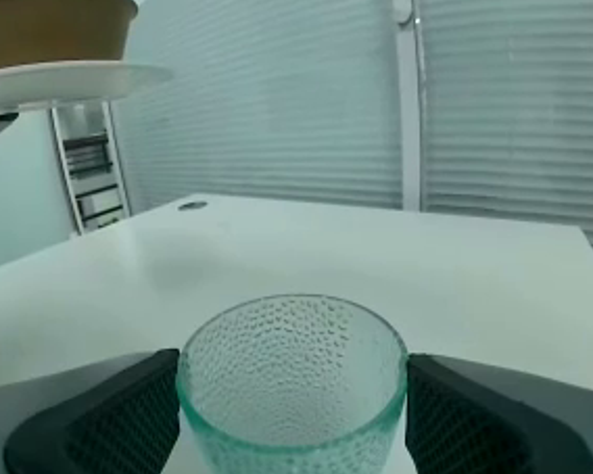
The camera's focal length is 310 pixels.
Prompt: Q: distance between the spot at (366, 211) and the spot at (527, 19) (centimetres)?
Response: around 40.5 cm

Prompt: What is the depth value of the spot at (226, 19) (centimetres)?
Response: around 62.1 cm

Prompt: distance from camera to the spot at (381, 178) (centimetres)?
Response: around 59.0 cm

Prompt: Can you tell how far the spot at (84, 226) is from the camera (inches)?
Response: around 75.2 in

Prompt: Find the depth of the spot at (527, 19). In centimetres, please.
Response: around 34.9 cm

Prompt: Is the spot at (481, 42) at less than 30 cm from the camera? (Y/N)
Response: N

